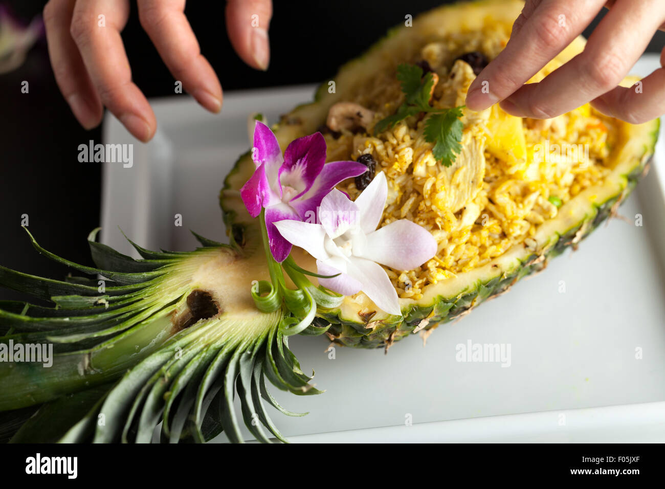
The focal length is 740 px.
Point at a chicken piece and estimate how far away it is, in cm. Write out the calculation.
Position in the image: (463, 175)
Opposite edges: (448, 209), (479, 137)
Size in pixels = sqrt((479 - 448)**2 + (209 - 137)**2) = 78 px
Physical size ~ 3.3 cm
Depth = focal length * physical size / size in pixels = 740 * 3.3 / 78 = 31.3 cm
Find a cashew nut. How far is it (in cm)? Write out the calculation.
Position in the image: (348, 116)
Opposite edges: (328, 117), (373, 115)
Size in pixels = sqrt((373 - 328)**2 + (117 - 115)**2) = 45 px
Physical size ~ 2.1 cm
Depth = focal length * physical size / size in pixels = 740 * 2.1 / 45 = 34.5 cm
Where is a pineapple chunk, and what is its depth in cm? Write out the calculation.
Position in the image: (507, 137)
Opposite edges: (494, 105), (518, 169)
Size in pixels = sqrt((518 - 494)**2 + (169 - 105)**2) = 68 px
Physical size ~ 3.0 cm
Depth = focal length * physical size / size in pixels = 740 * 3.0 / 68 = 32.6 cm
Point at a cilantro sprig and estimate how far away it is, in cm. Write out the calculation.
Position in the image: (438, 119)
Opposite edges: (397, 67), (456, 157)
Size in pixels = sqrt((456 - 397)**2 + (157 - 67)**2) = 108 px
Physical size ~ 4.6 cm
Depth = focal length * physical size / size in pixels = 740 * 4.6 / 108 = 31.5 cm
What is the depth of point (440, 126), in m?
0.32
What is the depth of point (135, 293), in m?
0.29
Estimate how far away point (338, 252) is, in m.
0.30
